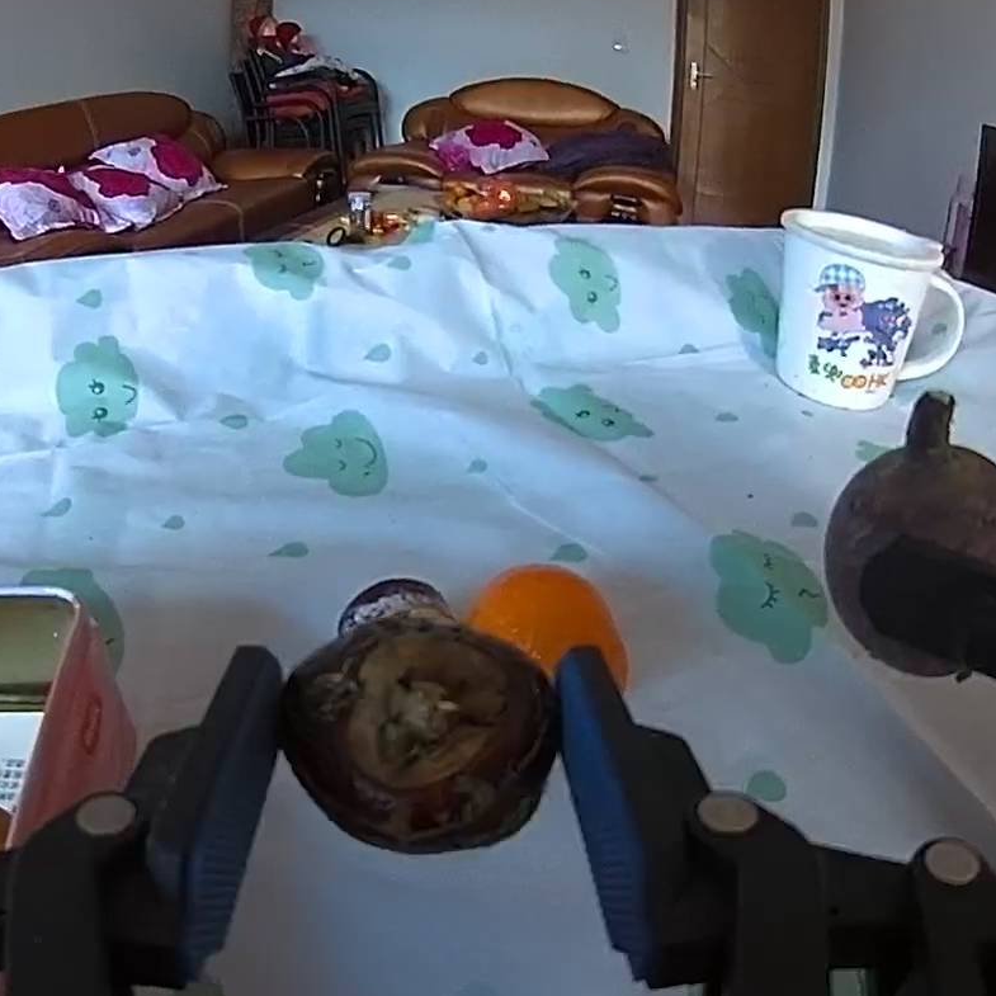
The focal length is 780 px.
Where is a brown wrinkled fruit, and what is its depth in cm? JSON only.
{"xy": [421, 727], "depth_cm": 10.3}
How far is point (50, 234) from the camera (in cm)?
207.9
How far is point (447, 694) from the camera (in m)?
0.106
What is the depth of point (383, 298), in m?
0.408
